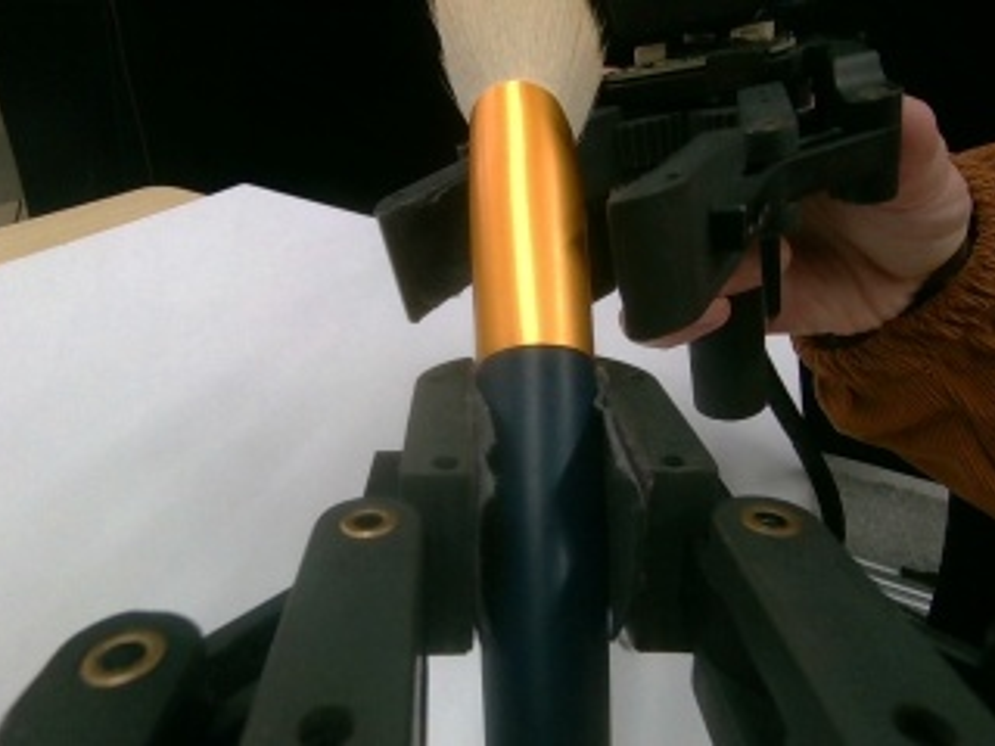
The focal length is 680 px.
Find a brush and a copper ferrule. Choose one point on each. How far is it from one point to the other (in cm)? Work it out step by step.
Brush: at (523, 51), depth ≈ 10.0 cm
Copper ferrule: at (527, 209), depth ≈ 9.4 cm
Gap in the image plane ≈ 2.5 cm
Depth gap = 10.0 − 9.4 = 0.6 cm
Total distance = √(gap in the image plane² + depth gap²) = √(2.5² + 0.6²) = 2.6 cm
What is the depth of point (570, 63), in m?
0.101
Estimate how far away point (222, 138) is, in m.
1.277
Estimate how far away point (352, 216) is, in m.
0.602
